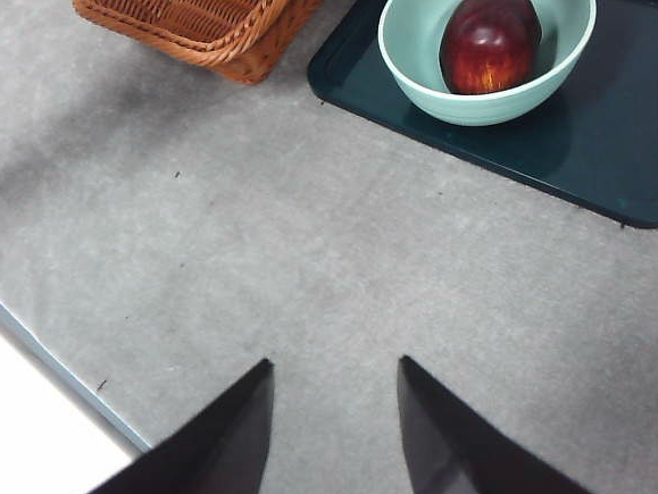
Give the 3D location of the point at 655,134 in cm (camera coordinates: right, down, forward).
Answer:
(18.9, -6.5, 29.8)

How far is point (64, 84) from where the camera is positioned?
0.471 m

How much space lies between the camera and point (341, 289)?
31.5 centimetres

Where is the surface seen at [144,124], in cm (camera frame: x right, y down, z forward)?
(-15.0, -10.0, 42.2)

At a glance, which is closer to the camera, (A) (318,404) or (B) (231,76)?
(A) (318,404)

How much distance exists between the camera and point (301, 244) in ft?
1.098

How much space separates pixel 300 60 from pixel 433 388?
1.149 ft

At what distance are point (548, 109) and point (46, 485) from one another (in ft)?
1.277

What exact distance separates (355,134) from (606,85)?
0.161m

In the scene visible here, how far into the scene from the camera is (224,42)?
0.341 meters

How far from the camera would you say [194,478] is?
0.242 feet

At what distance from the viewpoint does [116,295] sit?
0.359 meters

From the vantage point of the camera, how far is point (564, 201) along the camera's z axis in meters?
0.300

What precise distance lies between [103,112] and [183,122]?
83 millimetres

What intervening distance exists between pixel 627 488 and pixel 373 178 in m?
0.219

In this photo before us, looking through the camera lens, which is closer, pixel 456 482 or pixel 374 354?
pixel 456 482

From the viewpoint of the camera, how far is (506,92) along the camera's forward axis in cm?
27.0

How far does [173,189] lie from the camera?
38.5cm

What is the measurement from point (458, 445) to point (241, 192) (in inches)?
12.01

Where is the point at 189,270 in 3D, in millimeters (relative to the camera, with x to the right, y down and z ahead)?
(-95, 16, 351)

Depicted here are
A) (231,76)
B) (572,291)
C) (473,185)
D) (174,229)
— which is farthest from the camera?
(231,76)

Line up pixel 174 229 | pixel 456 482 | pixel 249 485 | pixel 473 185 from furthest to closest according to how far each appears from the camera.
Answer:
pixel 174 229, pixel 473 185, pixel 249 485, pixel 456 482
